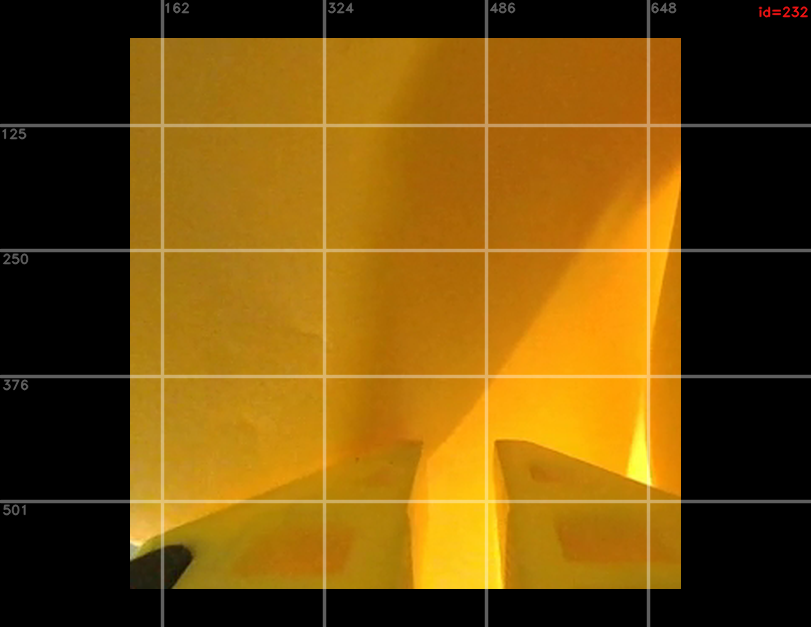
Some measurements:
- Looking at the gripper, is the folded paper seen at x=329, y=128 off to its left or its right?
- Left
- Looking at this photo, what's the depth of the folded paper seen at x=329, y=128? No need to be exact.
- 8 centimetres
